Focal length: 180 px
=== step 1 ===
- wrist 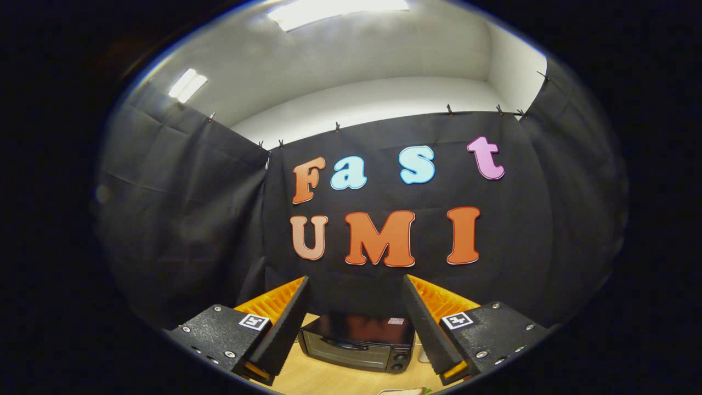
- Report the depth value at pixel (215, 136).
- Roughly 80.7 cm from the viewpoint.
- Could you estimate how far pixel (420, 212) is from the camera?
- It's about 75.5 cm away.
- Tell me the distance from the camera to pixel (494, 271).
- I'd say 55.5 cm.
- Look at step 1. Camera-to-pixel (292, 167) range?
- It's 115.2 cm away.
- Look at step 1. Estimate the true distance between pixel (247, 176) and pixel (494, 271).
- I'd say 157.1 cm.
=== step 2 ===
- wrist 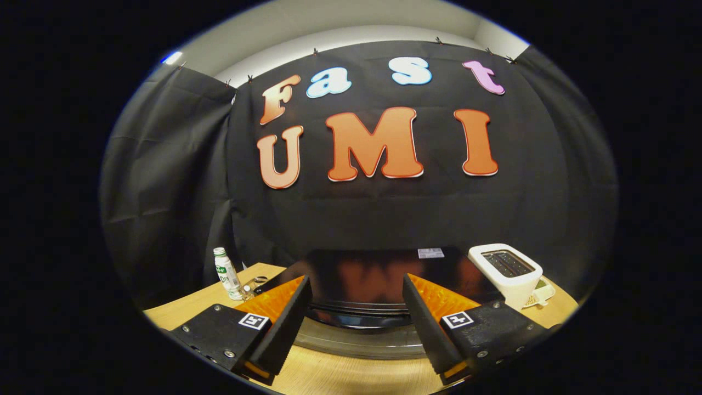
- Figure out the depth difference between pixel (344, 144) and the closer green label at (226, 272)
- Approximately 28.4 cm.
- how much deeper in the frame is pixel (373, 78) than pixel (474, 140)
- 7.3 cm farther.
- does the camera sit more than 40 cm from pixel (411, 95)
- yes
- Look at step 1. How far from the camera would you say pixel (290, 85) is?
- About 174.0 cm.
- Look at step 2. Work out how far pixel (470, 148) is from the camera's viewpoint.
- About 49.2 cm.
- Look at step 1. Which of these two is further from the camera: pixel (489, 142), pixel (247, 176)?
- Pixel (247, 176) is farther.
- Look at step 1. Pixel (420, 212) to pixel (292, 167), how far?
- Approximately 88.7 cm.
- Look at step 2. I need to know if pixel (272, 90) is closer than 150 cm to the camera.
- yes
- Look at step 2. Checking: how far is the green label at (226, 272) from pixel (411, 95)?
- Looks like 85.8 cm.
